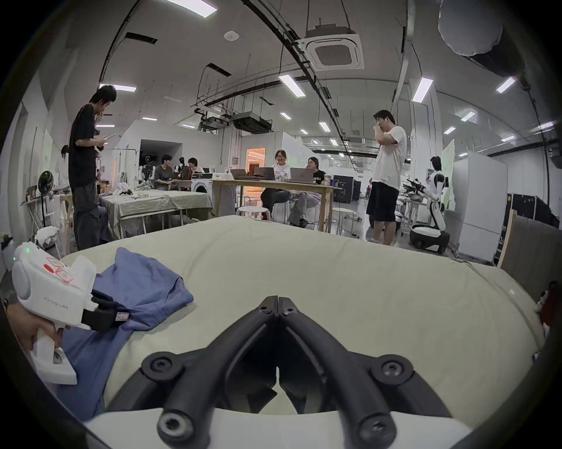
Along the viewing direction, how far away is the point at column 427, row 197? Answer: The range from the camera to the point at column 427, row 197 is 200.1 cm.
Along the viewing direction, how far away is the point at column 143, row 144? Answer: The range from the camera to the point at column 143, row 144 is 454.1 cm.
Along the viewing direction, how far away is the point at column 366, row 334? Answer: The range from the camera to the point at column 366, row 334 is 24.9 cm.
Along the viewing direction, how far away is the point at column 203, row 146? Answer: The range from the camera to the point at column 203, row 146 is 634.2 cm.
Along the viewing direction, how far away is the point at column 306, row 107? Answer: The range from the camera to the point at column 306, row 107 is 613.3 cm.
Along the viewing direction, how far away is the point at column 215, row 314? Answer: The range from the camera to the point at column 215, row 314 is 28.7 cm.
